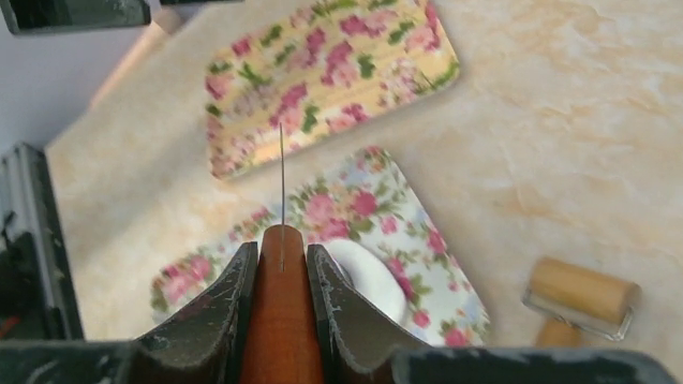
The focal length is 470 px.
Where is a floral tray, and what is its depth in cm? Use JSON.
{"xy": [356, 57], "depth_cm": 53.8}
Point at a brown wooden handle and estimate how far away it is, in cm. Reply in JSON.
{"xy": [558, 336], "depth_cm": 31.1}
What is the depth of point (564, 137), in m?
0.397
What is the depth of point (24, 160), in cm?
77.6
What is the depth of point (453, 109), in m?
0.458
